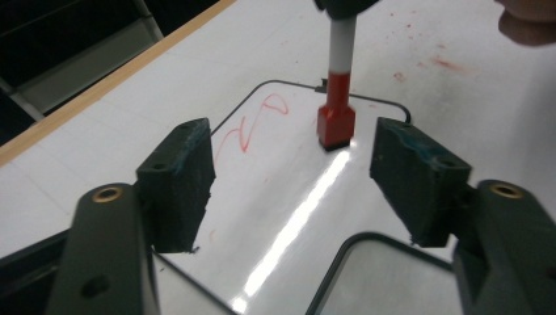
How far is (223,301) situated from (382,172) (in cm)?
12.6

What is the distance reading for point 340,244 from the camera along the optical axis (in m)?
0.178

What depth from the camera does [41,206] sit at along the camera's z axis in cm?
26.4

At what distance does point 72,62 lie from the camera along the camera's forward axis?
1.382m

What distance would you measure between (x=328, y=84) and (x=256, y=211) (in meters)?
0.108

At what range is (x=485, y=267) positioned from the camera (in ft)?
0.216

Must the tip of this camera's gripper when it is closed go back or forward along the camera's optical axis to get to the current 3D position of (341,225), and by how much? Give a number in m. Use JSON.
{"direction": "forward", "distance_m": 0.078}

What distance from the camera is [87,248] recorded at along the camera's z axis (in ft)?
0.184

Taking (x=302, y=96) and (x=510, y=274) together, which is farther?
(x=302, y=96)

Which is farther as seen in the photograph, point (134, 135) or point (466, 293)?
point (134, 135)

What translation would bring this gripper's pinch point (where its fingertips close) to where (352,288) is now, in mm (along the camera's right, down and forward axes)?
(38, 79, 55)

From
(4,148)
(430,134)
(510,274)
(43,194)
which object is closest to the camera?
(510,274)

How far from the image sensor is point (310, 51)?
350mm

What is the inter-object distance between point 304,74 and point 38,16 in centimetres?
152.1

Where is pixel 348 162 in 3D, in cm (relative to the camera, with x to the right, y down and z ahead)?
(5.4, 0.3, 21.9)

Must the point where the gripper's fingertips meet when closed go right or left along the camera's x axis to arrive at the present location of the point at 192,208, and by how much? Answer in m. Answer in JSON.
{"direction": "left", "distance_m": 0.030}

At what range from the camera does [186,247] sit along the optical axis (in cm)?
8.1

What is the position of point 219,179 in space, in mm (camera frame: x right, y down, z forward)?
(-48, 18, 236)

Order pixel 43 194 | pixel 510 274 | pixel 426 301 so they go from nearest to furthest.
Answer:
pixel 510 274 < pixel 426 301 < pixel 43 194

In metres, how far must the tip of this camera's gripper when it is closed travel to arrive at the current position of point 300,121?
0.159

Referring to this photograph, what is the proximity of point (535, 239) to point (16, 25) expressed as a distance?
5.673ft

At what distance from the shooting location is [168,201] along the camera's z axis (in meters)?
0.075

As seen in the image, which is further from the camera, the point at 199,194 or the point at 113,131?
the point at 113,131

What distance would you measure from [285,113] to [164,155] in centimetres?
20.4

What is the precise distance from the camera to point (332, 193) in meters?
0.204

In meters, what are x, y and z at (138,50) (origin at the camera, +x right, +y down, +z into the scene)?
(-0.783, -0.601, 1.585)

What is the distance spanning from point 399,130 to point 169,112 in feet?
0.942
